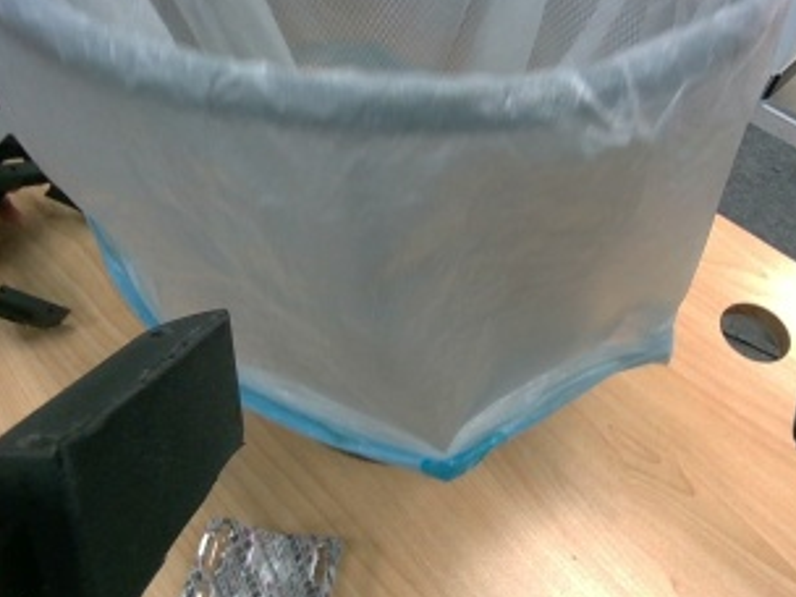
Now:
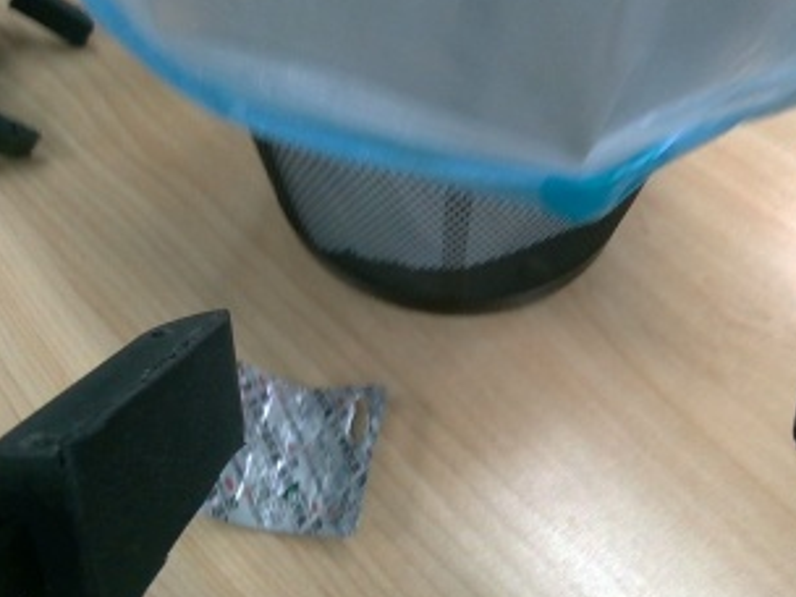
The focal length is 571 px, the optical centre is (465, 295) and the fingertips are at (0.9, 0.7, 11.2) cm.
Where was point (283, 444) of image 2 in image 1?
[262, 583]
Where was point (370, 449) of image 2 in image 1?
[327, 593]
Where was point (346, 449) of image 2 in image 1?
[310, 591]
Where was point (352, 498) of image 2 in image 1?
out of view
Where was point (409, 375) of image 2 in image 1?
[364, 519]
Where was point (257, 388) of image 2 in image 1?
[243, 538]
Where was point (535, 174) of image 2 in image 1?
[416, 457]
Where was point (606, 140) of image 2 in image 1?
[465, 426]
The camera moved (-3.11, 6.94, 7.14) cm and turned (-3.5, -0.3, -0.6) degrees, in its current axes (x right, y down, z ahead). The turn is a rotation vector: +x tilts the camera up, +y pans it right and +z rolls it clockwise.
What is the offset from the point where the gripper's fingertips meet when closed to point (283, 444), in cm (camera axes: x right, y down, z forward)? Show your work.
Match in image 1: (262, 583)
Lens distortion: small
With the camera's turn undone = (262, 583) rotated by (3.5, 0.3, 0.6) degrees = (268, 538)
Parallax in y = 538 - 444 = 94 px
Pixels from centre = 538 - 295 = 243 px
Depth = (focal length * move down - pixels from centre * move ahead) / parallax = (571 * 6.94 - 243 * 7.14) / 94 = (3962.74 - 1735.02) / 94 = 2227.72 / 94 = 23.7 cm
Right of the camera = (x - centre x) * depth / focal length = (283 - 465) * 23.7 / 571 = -7.6 cm
Down from the camera = (y - centre y) * depth / focal length = (444 - 295) * 23.7 / 571 = 6.2 cm
From the fingertips = (right, down, depth) - fingertips = (-7.6, 6.2, 23.7) - (0.9, 0.7, 11.2) = (-8.5, 5.5, 12.5) cm
Between the fingers? no
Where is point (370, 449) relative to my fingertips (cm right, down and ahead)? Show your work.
Match in image 1: (327, 593)
Lens distortion: small
With the camera's turn undone = (327, 593) rotated by (3.5, 0.3, 0.6) degrees = (331, 548)
Parallax in y = 548 - 449 = 99 px
Pixels from centre = 548 - 295 = 253 px
Depth = (focal length * move down - pixels from centre * move ahead) / parallax = (571 * 6.94 - 253 * 7.14) / 99 = (3962.74 - 1806.42) / 99 = 2156.32 / 99 = 21.8 cm
Right of the camera = (x - centre x) * depth / focal length = (370 - 465) * 21.8 / 571 = -3.6 cm
Down from the camera = (y - centre y) * depth / focal length = (449 - 295) * 21.8 / 571 = 5.9 cm
From the fingertips = (right, down, depth) - fingertips = (-3.6, 5.9, 21.8) - (0.9, 0.7, 11.2) = (-4.5, 5.2, 10.6) cm
Between the fingers? no
